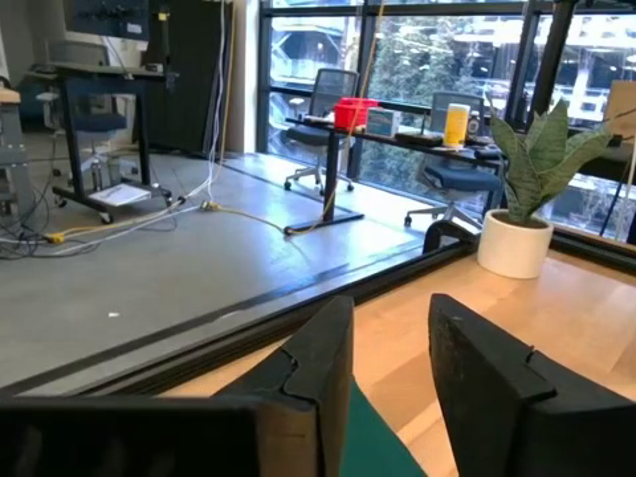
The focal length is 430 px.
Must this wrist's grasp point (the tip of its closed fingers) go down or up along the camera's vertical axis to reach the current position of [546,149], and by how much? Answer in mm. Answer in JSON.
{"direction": "up", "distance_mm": 138}

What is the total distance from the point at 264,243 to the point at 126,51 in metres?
1.65

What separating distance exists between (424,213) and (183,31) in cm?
307.1

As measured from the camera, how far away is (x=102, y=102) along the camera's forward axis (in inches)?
135.88

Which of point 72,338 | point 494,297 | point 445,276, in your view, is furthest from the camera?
point 72,338

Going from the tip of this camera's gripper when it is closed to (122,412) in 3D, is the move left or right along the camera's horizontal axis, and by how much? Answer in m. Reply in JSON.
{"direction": "left", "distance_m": 0.035}

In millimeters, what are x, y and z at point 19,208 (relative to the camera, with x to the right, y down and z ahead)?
(-1791, -178, 2719)

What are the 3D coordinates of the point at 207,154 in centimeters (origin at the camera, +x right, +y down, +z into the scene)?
(-119.9, -91.9, 482.0)

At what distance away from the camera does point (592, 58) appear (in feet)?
9.08

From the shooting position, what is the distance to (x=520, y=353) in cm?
7.1

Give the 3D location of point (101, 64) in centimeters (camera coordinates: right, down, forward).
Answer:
(-143.1, -115.7, 296.9)

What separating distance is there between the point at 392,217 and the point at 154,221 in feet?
6.08

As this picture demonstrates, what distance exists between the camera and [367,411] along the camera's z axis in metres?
0.30

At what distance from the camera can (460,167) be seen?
10.080ft

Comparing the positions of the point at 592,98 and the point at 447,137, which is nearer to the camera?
the point at 447,137

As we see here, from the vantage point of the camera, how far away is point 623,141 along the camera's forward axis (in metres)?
0.99

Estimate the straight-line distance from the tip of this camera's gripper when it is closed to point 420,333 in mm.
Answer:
347

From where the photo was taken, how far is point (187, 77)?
15.133 ft

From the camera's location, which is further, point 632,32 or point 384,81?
point 384,81

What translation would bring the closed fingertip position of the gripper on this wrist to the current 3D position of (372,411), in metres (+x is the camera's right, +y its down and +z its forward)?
(0.020, 0.101, 0.188)

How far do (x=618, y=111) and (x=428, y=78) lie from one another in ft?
9.29

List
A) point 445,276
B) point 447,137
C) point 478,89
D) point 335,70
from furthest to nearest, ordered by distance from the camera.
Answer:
point 335,70
point 478,89
point 447,137
point 445,276

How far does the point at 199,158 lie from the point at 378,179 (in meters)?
2.11

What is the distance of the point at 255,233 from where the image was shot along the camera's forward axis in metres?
3.04

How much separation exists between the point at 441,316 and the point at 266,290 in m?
2.22

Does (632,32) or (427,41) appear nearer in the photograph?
(632,32)

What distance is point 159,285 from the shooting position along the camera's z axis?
7.326 ft
